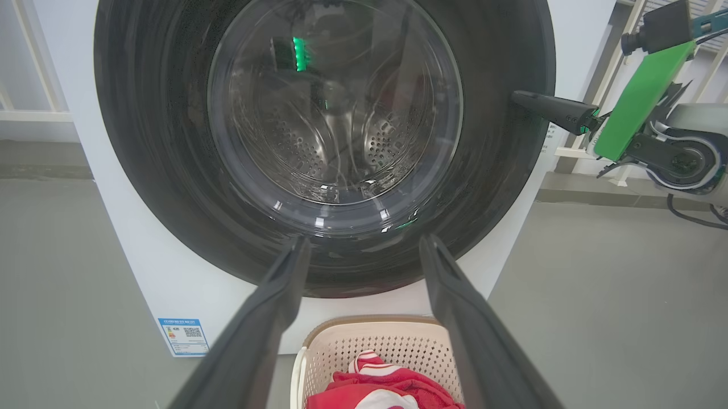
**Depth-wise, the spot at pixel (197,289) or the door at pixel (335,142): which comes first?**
door at pixel (335,142)

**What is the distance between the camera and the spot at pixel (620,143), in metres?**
0.205

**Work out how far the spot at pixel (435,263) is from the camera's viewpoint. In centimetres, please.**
8.6

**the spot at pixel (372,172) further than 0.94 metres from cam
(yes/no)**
no

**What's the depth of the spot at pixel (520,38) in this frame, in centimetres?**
26.8

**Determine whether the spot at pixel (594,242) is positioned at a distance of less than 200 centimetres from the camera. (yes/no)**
yes

